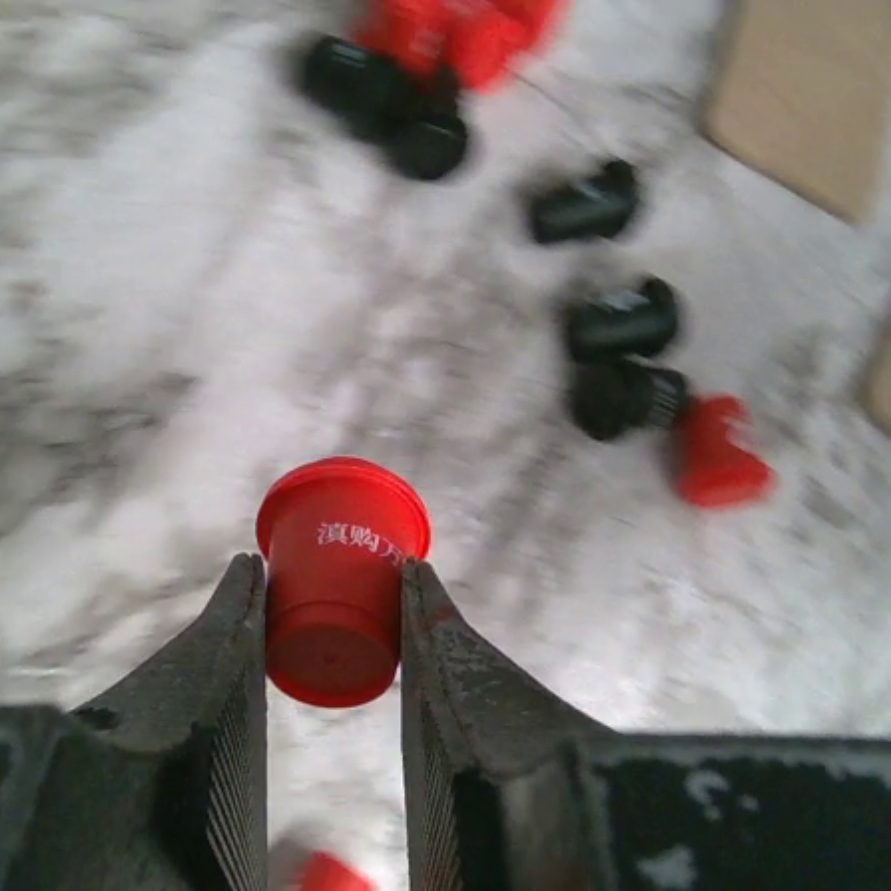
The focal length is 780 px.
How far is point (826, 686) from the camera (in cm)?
33.5
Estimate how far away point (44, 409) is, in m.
0.28
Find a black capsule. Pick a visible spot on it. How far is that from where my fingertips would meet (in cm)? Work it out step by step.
Where the fingertips would meet: at (319, 575), depth ≈ 15.0 cm
Black capsule: at (594, 208), depth ≈ 32.9 cm
Forward = object depth − fingertip depth = 32.9 − 15.0 = 17.9 cm
Right of the fingertips ≈ 10.9 cm
Down from the fingertips ≈ -13.3 cm
Straight-line distance = √(forward² + right² + down²) = √(17.9² + 10.9² + (-13.3)²) = 24.8 cm
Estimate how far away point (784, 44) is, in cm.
40.6
